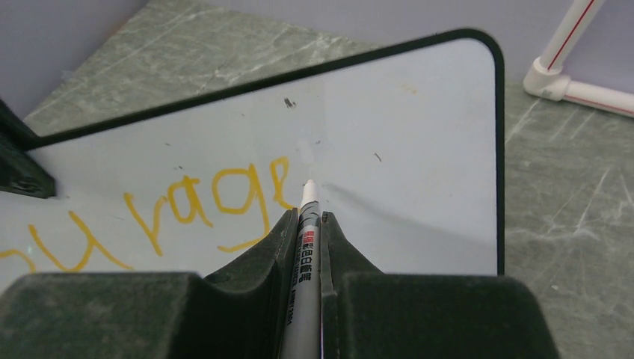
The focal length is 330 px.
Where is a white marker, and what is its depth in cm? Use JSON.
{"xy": [302, 329], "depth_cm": 7.9}
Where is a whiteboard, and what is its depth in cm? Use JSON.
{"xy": [181, 176], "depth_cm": 19.4}
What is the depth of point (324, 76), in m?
0.177
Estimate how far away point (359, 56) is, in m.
0.175
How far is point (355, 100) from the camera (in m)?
0.182
